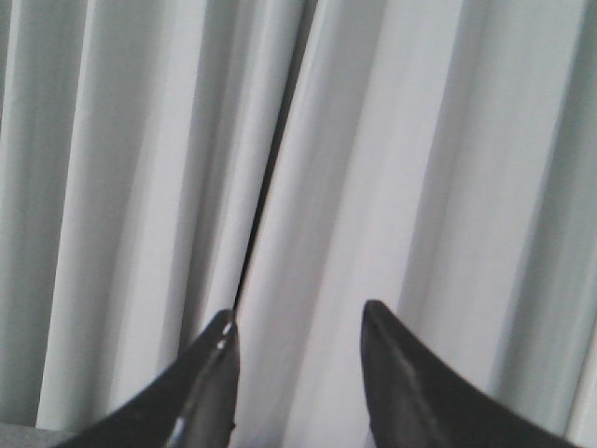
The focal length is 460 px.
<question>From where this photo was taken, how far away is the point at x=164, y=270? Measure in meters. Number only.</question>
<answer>0.63</answer>
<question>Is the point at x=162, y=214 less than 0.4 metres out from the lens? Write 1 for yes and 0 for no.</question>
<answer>0</answer>
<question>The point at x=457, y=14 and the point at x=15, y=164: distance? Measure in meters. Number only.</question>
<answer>0.61</answer>
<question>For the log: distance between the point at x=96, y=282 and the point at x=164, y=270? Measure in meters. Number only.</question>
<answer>0.11</answer>
